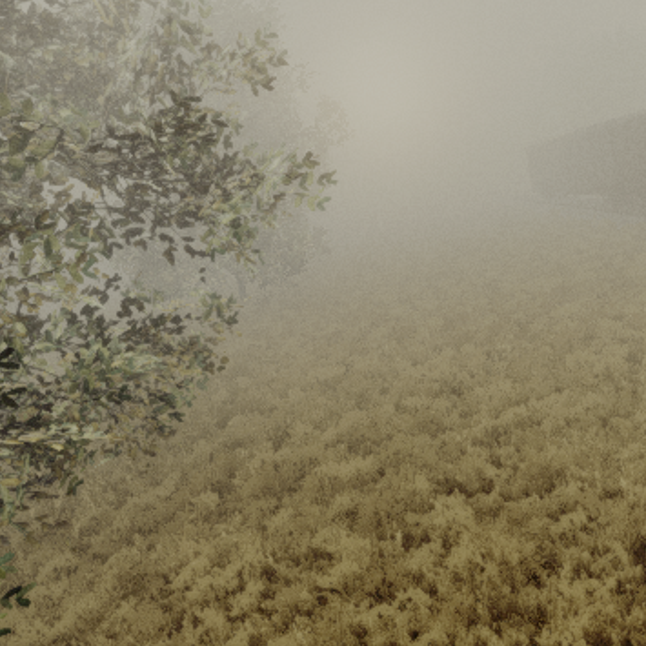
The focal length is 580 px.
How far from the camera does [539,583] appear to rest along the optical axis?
6611 millimetres

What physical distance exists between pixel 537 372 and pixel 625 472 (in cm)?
464

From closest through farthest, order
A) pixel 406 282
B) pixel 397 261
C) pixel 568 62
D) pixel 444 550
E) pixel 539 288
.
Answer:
pixel 444 550 → pixel 539 288 → pixel 406 282 → pixel 397 261 → pixel 568 62

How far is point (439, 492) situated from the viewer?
8.94 m

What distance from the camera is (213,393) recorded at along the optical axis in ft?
53.9

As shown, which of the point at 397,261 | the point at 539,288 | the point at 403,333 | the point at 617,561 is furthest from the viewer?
the point at 397,261

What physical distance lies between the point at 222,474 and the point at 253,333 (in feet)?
41.4

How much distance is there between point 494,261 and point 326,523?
1925 cm

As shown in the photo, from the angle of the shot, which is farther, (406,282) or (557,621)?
(406,282)

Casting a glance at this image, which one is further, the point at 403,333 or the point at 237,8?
the point at 237,8

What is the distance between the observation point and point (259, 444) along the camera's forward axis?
12.2 m

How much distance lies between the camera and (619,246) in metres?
22.2

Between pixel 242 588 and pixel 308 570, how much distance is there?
895mm

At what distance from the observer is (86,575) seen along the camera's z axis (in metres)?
8.98

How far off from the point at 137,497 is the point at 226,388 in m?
5.10

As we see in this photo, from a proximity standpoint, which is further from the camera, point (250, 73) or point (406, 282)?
point (406, 282)

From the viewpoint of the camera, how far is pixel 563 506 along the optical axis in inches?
295

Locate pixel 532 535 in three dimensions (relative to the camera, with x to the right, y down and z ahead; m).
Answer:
(2.61, 2.63, 7.00)

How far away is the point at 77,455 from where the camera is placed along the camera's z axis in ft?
29.1

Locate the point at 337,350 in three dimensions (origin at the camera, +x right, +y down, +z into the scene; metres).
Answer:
(0.55, 0.82, 18.07)
